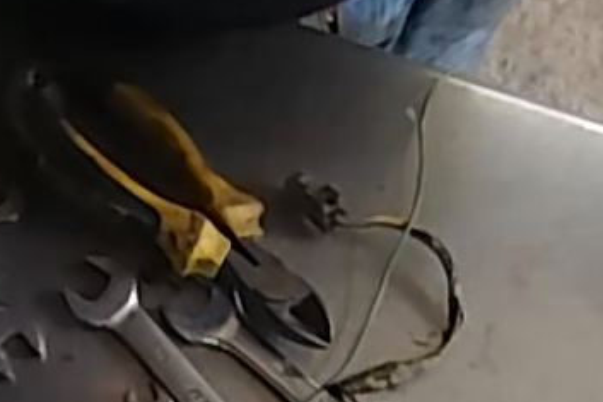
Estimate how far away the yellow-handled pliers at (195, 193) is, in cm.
45.1
